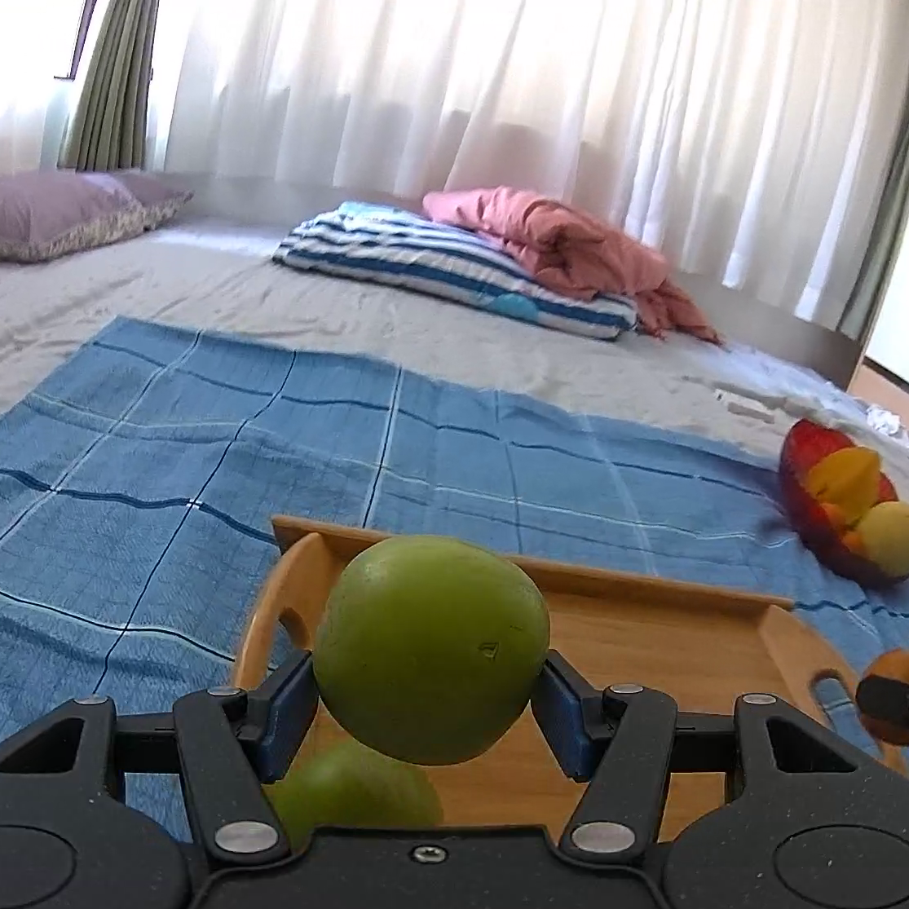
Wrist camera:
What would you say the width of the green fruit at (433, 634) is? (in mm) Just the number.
48
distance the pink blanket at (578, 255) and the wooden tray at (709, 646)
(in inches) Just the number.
35.8
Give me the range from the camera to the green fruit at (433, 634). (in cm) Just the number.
12.2
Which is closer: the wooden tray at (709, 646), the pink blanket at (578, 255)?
wooden tray
